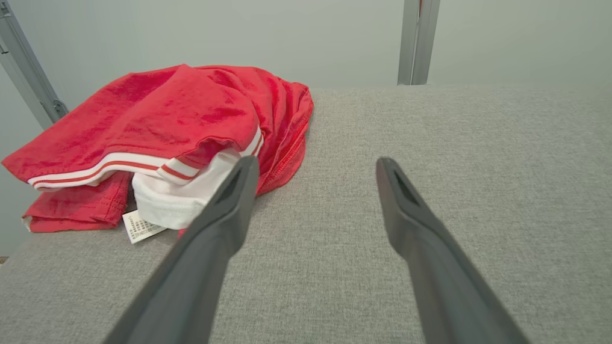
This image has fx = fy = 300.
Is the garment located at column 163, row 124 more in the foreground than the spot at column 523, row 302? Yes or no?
no
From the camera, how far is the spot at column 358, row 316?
Approximately 179 millimetres.
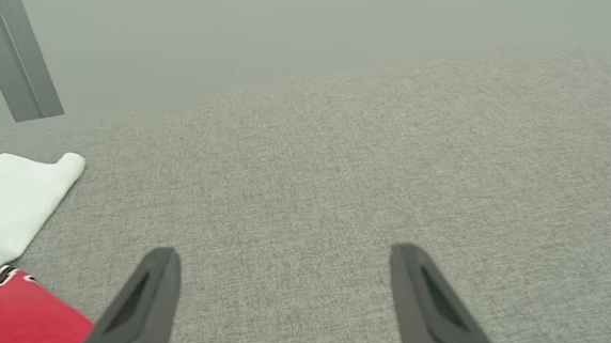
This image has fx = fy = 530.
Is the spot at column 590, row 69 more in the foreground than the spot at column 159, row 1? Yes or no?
yes
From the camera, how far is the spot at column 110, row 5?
Approximately 687 millimetres.
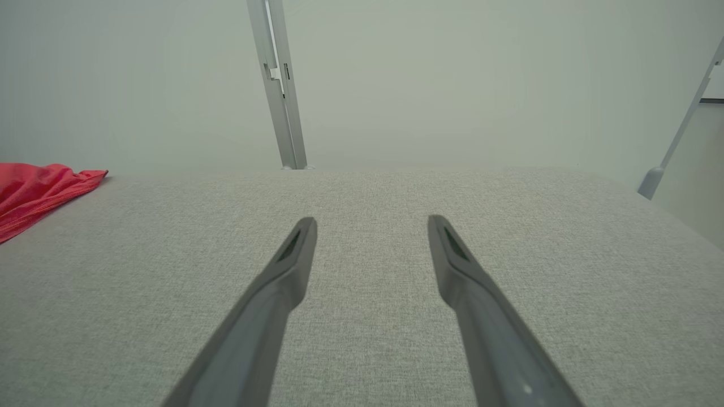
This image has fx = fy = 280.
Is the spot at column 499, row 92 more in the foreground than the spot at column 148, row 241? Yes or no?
no
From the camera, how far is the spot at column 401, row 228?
Approximately 307 millimetres.
